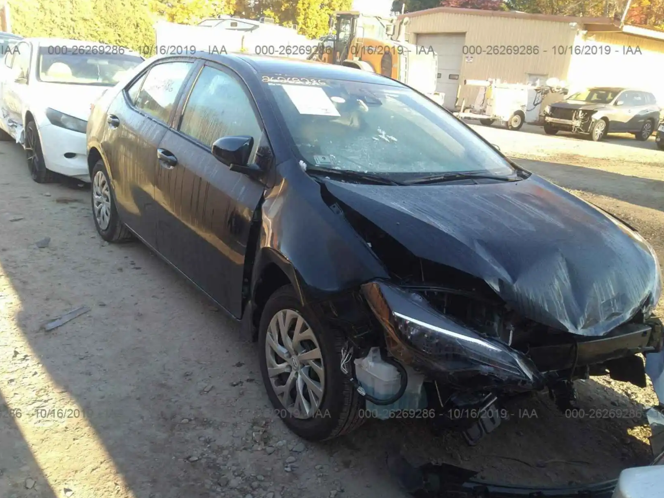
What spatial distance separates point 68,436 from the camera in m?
2.76

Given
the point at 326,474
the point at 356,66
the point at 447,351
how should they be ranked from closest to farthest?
1. the point at 447,351
2. the point at 326,474
3. the point at 356,66

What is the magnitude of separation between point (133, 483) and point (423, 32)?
2928cm

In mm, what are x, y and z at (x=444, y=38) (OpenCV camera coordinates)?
(5366, -10001, 27963)

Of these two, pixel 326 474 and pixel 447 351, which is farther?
pixel 326 474

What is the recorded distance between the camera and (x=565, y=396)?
2.51 metres

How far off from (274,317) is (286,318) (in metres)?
0.10

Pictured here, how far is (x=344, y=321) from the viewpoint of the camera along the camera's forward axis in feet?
7.81

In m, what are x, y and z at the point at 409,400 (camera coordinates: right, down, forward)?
(0.31, 0.61, 2.33)

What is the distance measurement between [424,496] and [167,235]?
2394 mm

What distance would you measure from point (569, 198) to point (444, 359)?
5.46 feet

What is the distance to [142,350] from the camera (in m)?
3.56

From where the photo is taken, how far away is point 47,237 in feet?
17.4

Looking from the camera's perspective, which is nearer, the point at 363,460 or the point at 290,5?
the point at 363,460

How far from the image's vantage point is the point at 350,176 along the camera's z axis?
2.92 meters

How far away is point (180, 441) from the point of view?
2765mm

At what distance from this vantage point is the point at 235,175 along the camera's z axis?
10.5 feet

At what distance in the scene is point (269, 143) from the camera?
3.05 metres

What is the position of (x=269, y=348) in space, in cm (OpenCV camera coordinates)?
(-32, 51, 296)

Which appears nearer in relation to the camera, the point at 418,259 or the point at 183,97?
the point at 418,259

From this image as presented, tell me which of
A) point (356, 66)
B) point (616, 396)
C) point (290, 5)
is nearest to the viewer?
point (616, 396)

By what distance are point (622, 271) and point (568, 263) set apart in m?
0.31

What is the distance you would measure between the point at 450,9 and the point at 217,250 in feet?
87.2
